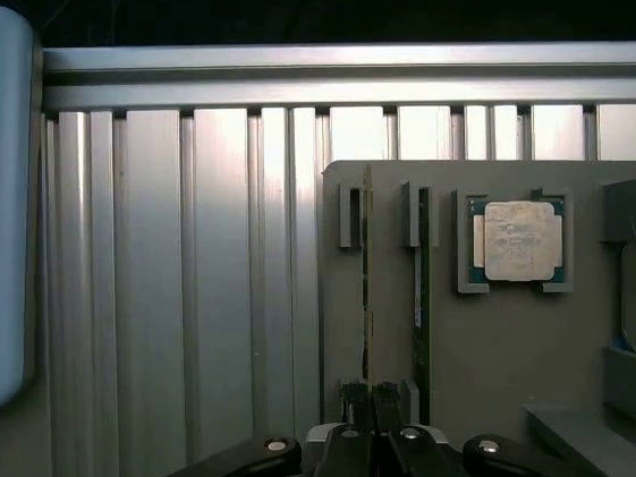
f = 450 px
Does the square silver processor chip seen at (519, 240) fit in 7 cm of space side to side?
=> Yes.
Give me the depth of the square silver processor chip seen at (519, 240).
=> Approximately 9.5 in.
